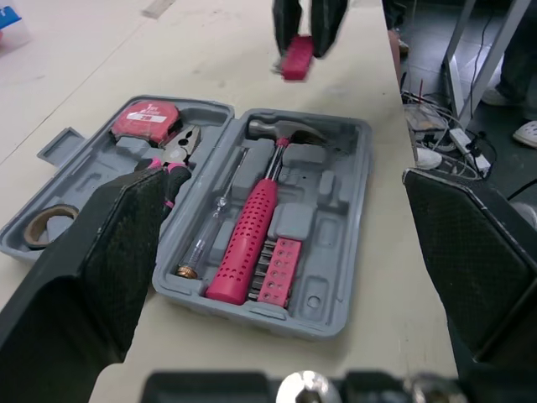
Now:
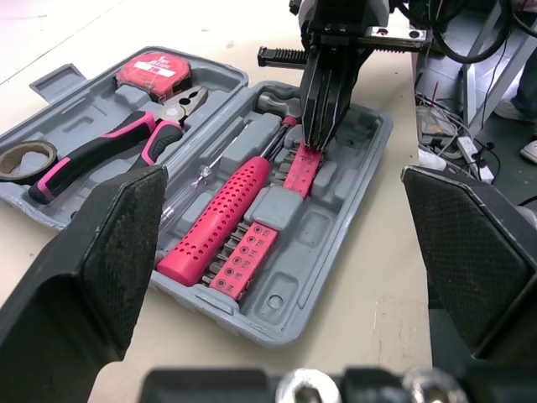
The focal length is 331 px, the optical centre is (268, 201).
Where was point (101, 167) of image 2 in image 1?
hidden
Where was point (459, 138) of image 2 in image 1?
[451, 131]
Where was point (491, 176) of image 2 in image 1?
[487, 164]
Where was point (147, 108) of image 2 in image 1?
[150, 155]
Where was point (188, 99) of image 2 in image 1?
[186, 139]
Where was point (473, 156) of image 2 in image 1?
[467, 147]
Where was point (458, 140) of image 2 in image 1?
[450, 133]
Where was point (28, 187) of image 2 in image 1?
hidden
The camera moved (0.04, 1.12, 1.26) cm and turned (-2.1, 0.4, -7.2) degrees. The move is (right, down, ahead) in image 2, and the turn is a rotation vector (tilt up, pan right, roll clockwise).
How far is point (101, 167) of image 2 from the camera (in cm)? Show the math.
Same point in image 1: hidden, so can't triangulate
Depth ≈ 22.8 cm
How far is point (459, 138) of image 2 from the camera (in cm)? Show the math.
Same point in image 1: (451, 131)
Lens distortion: small
Without the rotation = (451, 131) rotated by (2.1, -0.4, 7.2) degrees = (457, 142)
Disparity in y = 142 - 138 = 4 px, too small to triangulate
Depth ≈ 119.5 cm
